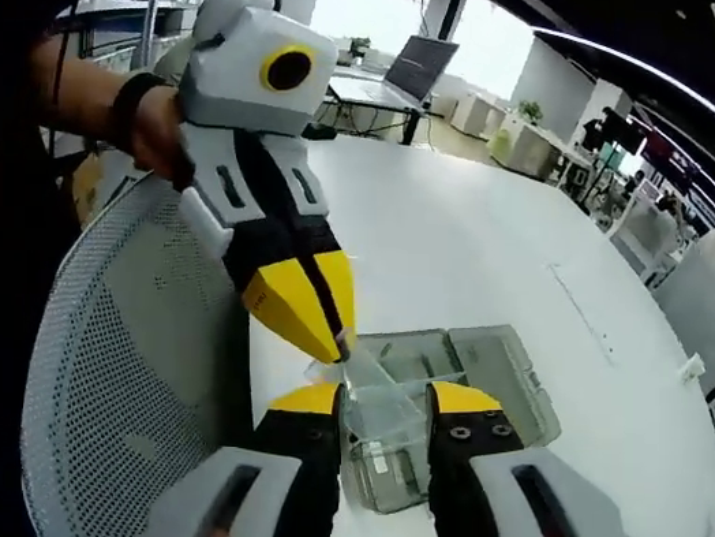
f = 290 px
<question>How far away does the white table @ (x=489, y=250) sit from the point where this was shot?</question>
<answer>~505mm.</answer>
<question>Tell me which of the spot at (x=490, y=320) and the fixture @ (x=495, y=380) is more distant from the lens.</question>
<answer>The spot at (x=490, y=320).</answer>
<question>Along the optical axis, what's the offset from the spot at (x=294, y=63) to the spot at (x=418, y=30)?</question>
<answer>~3081mm.</answer>
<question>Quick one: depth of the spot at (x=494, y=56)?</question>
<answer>~3593mm.</answer>
